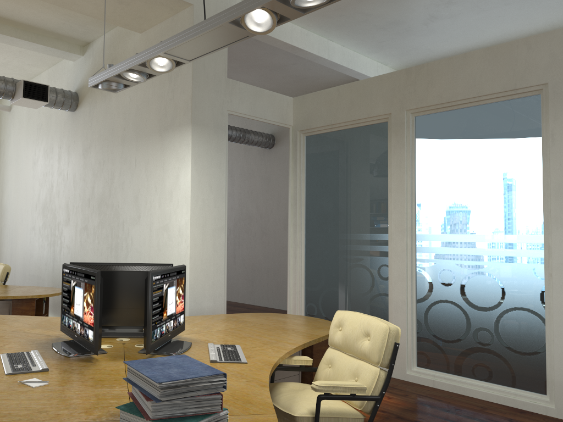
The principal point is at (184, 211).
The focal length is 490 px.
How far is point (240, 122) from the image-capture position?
11.5m

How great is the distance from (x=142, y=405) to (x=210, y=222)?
3718mm

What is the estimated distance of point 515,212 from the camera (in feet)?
15.1

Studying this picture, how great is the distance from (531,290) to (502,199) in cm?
88

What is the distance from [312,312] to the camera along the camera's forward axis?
6302 millimetres

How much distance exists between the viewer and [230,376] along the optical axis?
2708 mm

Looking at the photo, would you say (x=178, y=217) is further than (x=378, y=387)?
Yes

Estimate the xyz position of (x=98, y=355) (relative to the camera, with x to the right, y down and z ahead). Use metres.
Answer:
(-0.54, 0.92, 3.11)

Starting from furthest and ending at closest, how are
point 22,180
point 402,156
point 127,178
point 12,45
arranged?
1. point 22,180
2. point 12,45
3. point 127,178
4. point 402,156

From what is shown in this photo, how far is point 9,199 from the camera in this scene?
9.90 meters

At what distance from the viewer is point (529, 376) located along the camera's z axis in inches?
175

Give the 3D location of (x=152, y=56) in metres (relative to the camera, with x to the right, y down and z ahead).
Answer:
(-0.24, -1.19, 3.75)

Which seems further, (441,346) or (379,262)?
(379,262)

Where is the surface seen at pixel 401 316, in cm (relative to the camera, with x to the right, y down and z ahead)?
(237, 115, 531)

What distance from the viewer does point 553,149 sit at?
170 inches

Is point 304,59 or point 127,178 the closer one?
point 127,178

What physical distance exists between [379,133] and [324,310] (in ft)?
7.46

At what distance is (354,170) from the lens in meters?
5.93

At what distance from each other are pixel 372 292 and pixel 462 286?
0.99 meters

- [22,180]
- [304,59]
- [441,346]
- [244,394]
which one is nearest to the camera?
[244,394]

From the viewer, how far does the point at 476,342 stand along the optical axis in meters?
4.79

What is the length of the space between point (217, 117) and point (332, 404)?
11.8ft

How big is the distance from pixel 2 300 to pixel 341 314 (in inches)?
176
